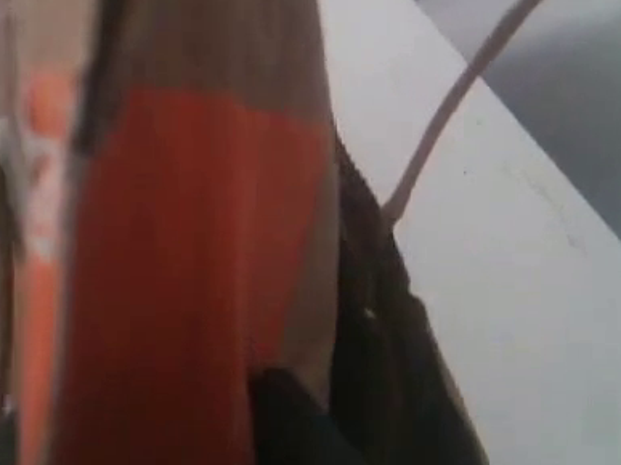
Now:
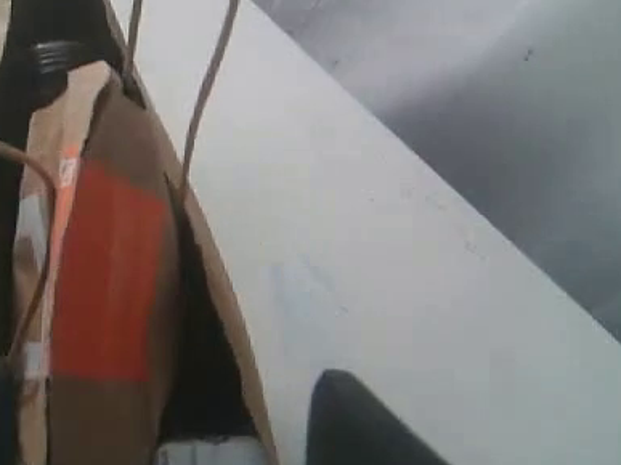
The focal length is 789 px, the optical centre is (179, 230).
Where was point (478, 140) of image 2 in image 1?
[586, 112]
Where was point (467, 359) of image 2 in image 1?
[566, 383]
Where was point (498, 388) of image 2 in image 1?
[600, 421]
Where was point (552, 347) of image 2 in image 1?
out of view
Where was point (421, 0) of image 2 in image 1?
out of view
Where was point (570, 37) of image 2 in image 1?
out of view
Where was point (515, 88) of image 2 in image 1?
out of view
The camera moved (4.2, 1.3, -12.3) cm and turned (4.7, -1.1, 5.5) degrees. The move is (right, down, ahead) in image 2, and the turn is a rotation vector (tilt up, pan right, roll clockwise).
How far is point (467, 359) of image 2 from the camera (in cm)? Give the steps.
Match in image 1: (566, 383)
Lens distortion: small
Without the rotation = (566, 383) rotated by (-4.7, 1.1, -5.5) degrees = (609, 413)
Disparity in x = 609 - 467 = 142 px
Pixels from centre = 609 - 179 = 430 px
Depth = (focal length · move right - pixels from centre · move ahead) / disparity = (789 · 4.2 - 430 · (-12.3)) / 142 = (3313.8 - (-5289)) / 142 = 8602.8 / 142 = 60.6 cm
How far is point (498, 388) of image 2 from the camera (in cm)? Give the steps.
Match in image 1: (600, 421)
Lens distortion: small
Without the rotation = (600, 421) rotated by (-4.7, 1.1, -5.5) degrees = (649, 450)
Disparity in x = 649 - 498 = 151 px
Pixels from centre = 649 - 179 = 470 px
Depth = (focal length · move right - pixels from centre · move ahead) / disparity = (789 · 4.2 - 470 · (-12.3)) / 151 = (3313.8 - (-5781)) / 151 = 9094.8 / 151 = 60.2 cm
